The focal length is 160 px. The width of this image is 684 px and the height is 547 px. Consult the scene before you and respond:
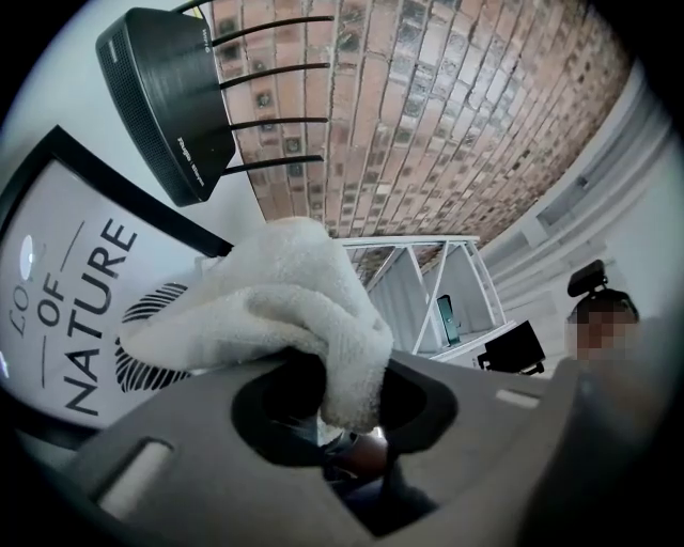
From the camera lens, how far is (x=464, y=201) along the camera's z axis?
2.099 feet

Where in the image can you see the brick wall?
(426, 107)

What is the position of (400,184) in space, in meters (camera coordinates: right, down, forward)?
(0.219, -0.311, 0.536)

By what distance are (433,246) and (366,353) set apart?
3.735 feet

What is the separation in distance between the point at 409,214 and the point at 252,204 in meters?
0.649

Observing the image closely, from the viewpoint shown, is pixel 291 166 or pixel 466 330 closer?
pixel 291 166

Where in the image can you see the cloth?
(278, 287)

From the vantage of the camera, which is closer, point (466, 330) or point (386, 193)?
point (386, 193)

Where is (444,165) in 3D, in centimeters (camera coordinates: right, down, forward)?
(37.0, -37.2, 46.2)

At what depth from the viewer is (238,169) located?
0.238 meters

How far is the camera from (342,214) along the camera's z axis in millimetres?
645

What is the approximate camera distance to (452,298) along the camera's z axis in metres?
1.032

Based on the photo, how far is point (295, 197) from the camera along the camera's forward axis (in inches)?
20.77

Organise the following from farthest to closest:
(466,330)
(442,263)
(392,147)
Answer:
(466,330), (442,263), (392,147)

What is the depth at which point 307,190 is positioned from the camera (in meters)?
0.512

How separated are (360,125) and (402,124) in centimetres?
11.8

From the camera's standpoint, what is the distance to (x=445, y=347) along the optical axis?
0.631 meters

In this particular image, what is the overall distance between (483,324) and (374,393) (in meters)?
1.130

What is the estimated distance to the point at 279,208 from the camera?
560mm
